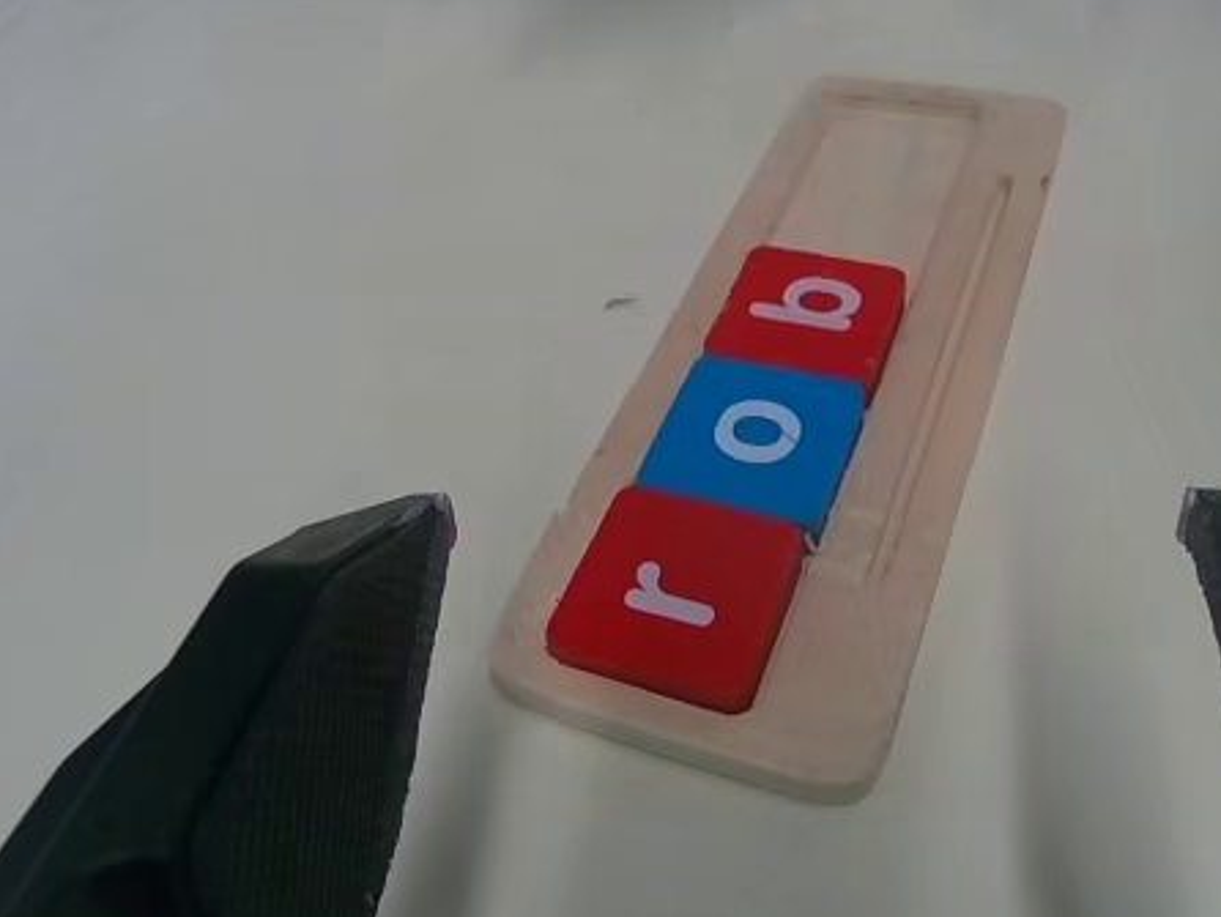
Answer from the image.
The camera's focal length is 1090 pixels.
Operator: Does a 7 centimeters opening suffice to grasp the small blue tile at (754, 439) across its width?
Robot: Yes.
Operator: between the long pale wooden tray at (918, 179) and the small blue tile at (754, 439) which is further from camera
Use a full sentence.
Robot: Measured from the camera, the farther of the long pale wooden tray at (918, 179) and the small blue tile at (754, 439) is the long pale wooden tray.
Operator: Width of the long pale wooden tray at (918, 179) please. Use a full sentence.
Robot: The span of the long pale wooden tray at (918, 179) from edge to edge is 6.0 centimeters.
